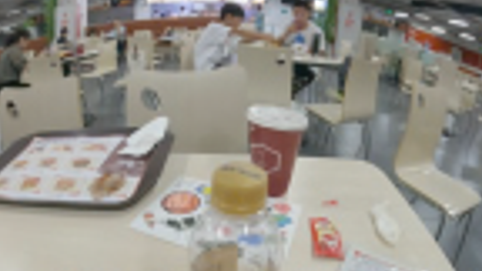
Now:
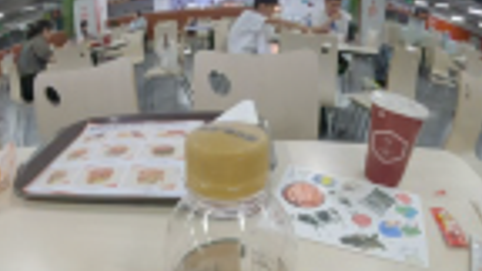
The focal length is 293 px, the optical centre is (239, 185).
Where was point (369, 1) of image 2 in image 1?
[346, 12]
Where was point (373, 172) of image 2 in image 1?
hidden
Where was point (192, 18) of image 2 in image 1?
[169, 28]
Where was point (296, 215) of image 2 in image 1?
[165, 220]
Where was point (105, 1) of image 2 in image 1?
[86, 8]
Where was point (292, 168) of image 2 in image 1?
[181, 179]
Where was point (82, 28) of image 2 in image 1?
[61, 35]
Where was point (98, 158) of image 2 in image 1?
[33, 169]
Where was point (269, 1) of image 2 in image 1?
[235, 13]
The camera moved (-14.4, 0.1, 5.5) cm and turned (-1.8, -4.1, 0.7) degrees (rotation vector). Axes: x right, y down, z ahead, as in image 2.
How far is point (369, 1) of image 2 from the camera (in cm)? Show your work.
Match in image 1: (346, 12)
Lens distortion: too large to triangulate
Estimated depth ≈ 491.6 cm
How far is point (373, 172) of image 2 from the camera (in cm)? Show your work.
Match in image 1: hidden, so can't triangulate
Estimated depth ≈ 40.7 cm
